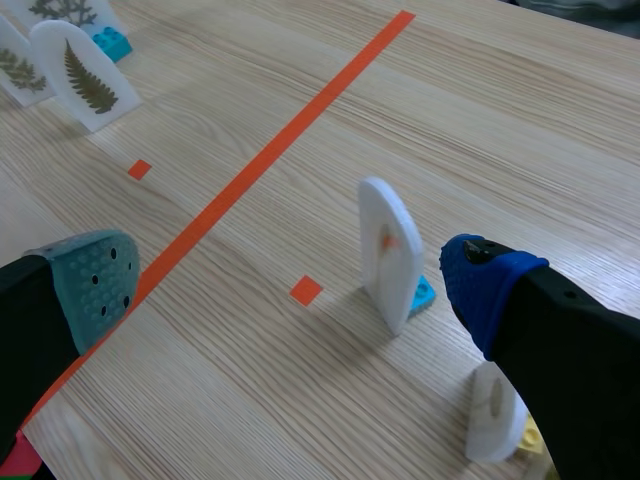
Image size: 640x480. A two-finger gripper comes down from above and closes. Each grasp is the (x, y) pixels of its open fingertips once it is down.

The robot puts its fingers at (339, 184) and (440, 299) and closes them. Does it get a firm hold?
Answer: Yes

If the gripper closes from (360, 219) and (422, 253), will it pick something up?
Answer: No

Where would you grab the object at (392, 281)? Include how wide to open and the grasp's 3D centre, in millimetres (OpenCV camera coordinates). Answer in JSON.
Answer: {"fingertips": [[354, 240], [426, 230]], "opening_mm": 39, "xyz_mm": [35, -1, 213]}

